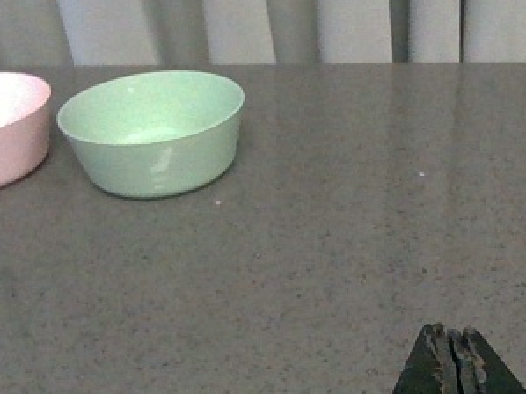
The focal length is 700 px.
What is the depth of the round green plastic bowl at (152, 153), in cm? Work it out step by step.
Physical size ≈ 9.8 cm
Edge pixels: (70, 144), (238, 125)
Size in the image = √((238 - 70)² + (144 - 125)²) = 169 px
Distance = focal length · physical size / size in the image = 700 · 9.8 / 169 = 40.6 cm
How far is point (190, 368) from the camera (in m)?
0.307
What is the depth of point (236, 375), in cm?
30.2
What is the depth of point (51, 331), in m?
0.329
